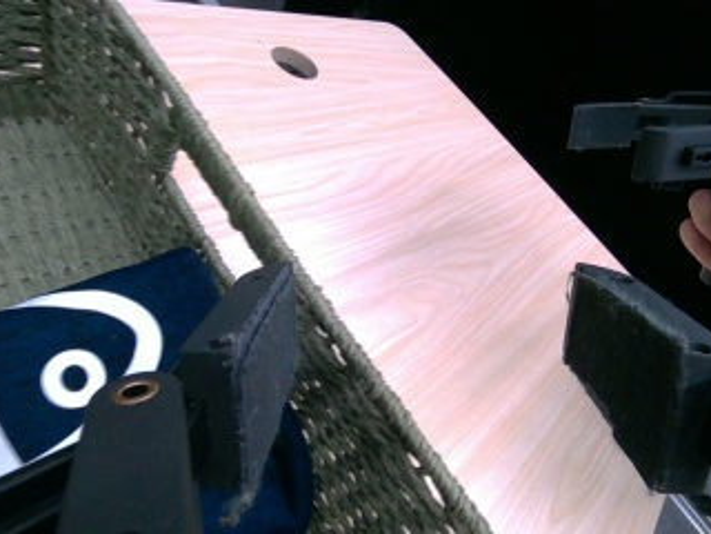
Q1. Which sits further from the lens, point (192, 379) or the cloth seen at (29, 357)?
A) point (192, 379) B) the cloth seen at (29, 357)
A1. B

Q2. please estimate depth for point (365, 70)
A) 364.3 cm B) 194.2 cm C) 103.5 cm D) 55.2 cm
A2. D

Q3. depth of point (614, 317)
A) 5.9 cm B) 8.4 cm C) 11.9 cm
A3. B

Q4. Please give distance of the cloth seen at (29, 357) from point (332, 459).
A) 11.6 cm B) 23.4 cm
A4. A

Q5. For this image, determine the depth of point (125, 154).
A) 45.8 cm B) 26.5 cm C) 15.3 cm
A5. B

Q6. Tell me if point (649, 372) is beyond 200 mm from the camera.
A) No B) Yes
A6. A

